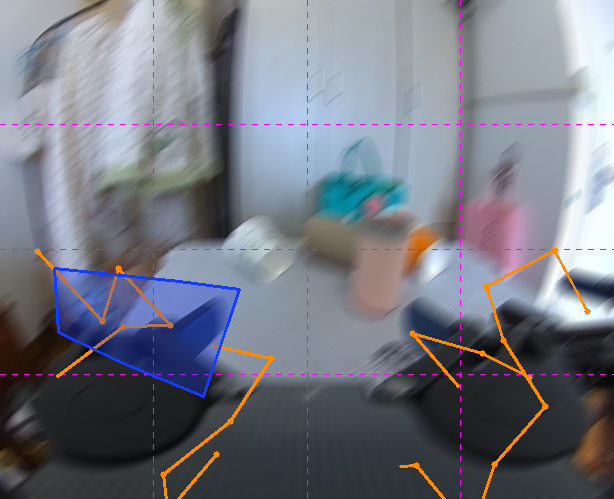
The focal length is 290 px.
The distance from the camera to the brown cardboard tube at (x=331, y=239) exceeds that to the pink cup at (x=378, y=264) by 13cm.
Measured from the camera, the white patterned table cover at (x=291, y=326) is 31cm away.
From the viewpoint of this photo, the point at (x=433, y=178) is 122cm away.
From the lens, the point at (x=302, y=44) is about 93cm away.
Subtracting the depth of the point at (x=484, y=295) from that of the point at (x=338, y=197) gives 58cm.
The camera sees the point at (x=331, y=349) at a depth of 27cm.
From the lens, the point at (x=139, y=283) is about 90cm away.
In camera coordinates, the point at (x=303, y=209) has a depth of 116cm.
